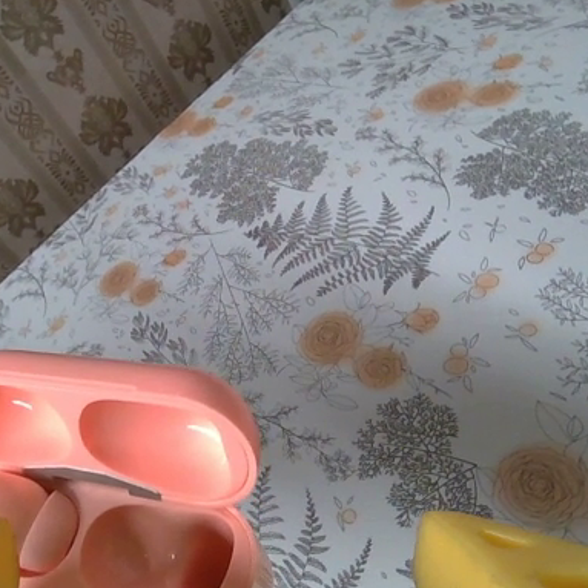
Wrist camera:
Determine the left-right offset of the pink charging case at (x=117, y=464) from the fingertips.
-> 1.6 centimetres to the left.
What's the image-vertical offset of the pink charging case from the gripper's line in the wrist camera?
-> 0.9 centimetres up.
